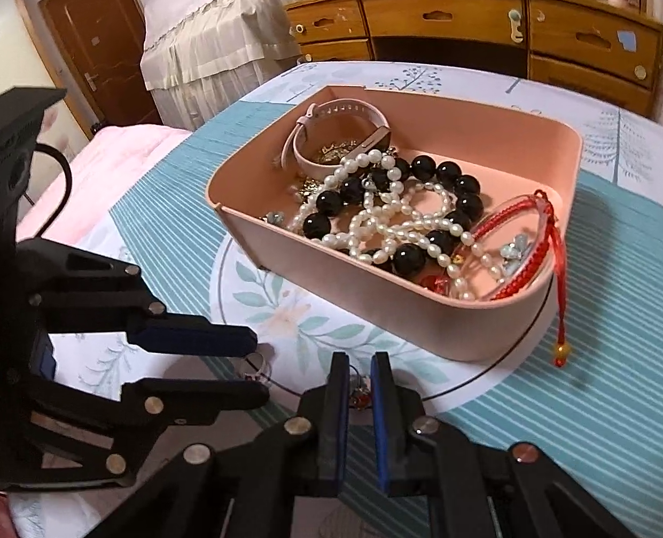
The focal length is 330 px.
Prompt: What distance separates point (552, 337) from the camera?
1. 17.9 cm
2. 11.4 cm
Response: 2

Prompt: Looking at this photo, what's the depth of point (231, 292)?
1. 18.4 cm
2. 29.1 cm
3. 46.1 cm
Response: 1

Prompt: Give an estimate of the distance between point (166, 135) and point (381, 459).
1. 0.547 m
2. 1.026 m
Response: 2

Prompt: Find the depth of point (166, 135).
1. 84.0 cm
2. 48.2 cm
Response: 1

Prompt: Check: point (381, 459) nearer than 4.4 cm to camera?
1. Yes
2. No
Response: 2

